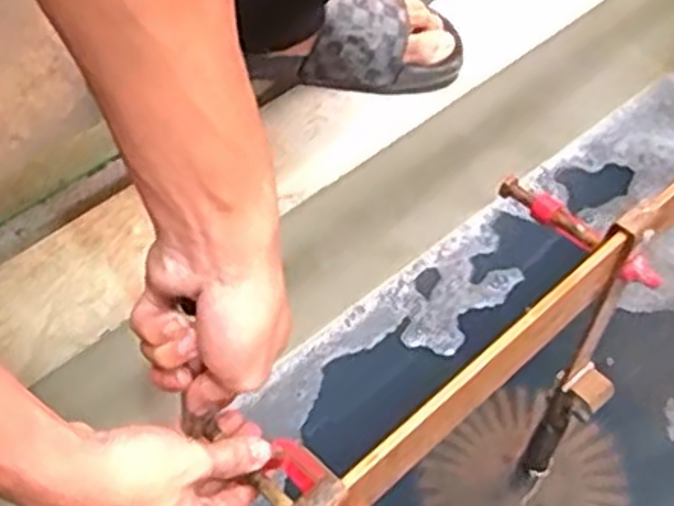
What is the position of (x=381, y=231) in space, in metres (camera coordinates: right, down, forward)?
(0.051, -0.024, 0.998)

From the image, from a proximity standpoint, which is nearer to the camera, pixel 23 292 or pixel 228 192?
pixel 228 192

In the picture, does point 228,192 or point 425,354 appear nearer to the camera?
point 228,192

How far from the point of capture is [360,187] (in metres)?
1.021

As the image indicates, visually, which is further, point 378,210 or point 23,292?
point 378,210

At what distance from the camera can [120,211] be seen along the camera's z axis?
2.208ft

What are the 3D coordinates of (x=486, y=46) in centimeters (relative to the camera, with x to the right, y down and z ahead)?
(15.1, -20.9, 89.7)

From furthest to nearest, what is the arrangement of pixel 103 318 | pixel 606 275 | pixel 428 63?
1. pixel 428 63
2. pixel 103 318
3. pixel 606 275

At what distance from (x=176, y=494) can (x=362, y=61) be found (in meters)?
0.441

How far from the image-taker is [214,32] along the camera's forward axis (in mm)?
330

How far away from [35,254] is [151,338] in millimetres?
260

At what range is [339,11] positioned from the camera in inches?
28.10

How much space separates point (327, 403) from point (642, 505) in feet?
1.033

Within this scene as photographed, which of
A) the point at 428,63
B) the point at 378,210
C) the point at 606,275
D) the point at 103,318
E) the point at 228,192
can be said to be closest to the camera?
the point at 228,192

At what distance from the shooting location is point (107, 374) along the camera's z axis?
1.964 feet

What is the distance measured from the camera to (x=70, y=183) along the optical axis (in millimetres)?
695

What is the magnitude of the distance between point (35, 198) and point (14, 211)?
20 millimetres

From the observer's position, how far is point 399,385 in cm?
84.7

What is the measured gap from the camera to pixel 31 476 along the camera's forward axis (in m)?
0.364

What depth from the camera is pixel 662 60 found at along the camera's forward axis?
1.108m

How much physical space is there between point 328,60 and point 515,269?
0.333 metres

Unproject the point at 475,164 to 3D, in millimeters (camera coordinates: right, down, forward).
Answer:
(162, -102, 1025)

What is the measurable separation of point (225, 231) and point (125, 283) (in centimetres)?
28.2
